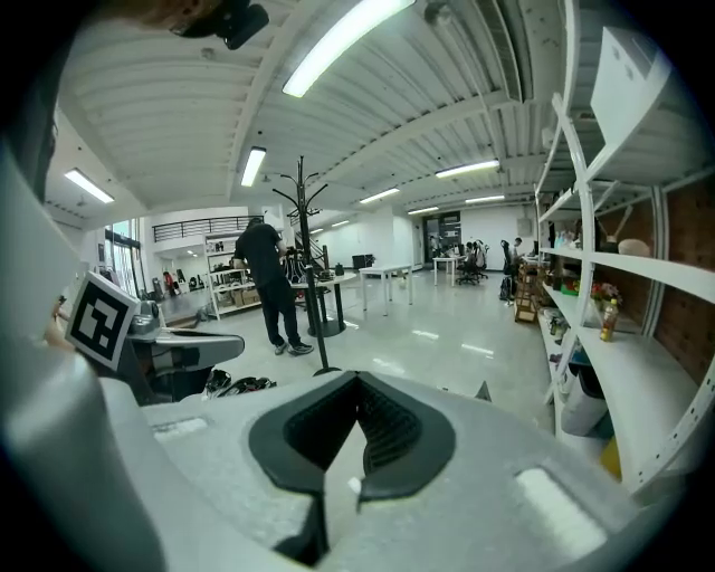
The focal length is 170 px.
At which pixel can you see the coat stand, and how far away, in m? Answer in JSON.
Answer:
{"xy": [313, 293], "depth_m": 1.181}

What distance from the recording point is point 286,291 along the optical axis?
163.0 cm

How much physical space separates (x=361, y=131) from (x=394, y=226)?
3566mm

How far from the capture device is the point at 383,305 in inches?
126.71

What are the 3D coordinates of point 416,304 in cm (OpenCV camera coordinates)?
(109.4, 31.8, 308.9)

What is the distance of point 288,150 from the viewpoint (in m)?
2.18

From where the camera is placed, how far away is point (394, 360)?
60.82 inches

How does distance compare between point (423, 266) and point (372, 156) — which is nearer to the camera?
point (372, 156)

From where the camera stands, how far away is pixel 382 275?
8.307 feet

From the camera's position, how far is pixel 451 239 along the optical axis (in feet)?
17.24

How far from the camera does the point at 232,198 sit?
314.1 centimetres

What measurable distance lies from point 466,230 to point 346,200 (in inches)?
165.98

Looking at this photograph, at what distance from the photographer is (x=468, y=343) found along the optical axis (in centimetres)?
161.7

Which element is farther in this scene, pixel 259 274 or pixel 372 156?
pixel 372 156

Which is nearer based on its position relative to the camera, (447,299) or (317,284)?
(317,284)

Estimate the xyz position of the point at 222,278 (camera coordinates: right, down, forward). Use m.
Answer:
(-3.304, -0.220, 3.457)

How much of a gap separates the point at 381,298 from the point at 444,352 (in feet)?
7.29

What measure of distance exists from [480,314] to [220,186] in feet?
17.64
